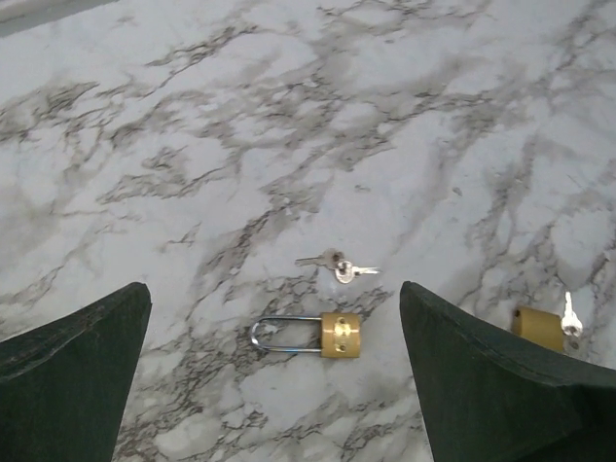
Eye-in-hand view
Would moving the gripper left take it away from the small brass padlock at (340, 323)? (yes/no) Yes.
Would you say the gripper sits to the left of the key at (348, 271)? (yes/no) Yes.
